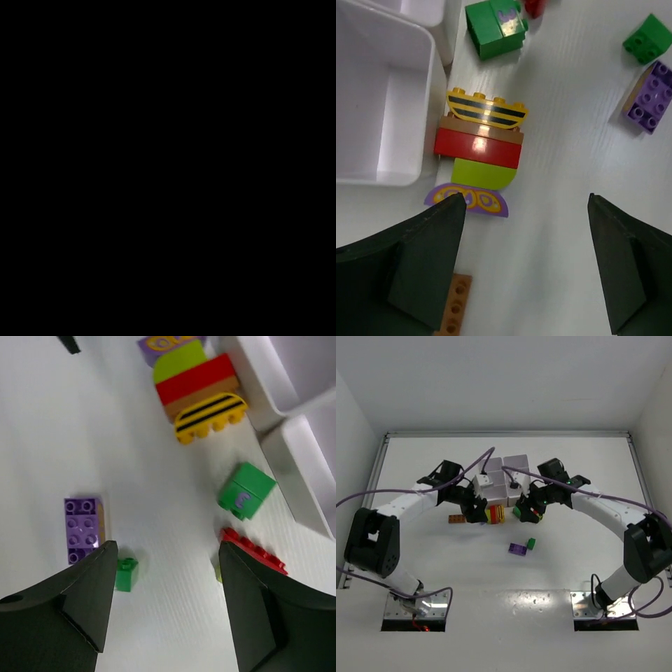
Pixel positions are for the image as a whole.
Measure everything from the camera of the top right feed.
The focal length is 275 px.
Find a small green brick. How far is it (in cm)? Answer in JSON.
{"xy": [649, 39], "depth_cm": 23.7}
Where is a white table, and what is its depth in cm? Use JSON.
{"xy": [556, 161], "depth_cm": 25.0}
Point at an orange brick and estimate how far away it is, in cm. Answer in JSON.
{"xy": [456, 308], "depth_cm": 22.6}
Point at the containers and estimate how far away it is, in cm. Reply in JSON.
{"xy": [374, 105], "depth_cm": 21.2}
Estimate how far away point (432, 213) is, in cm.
11.5
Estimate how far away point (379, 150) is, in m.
0.221
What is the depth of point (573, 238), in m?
0.253
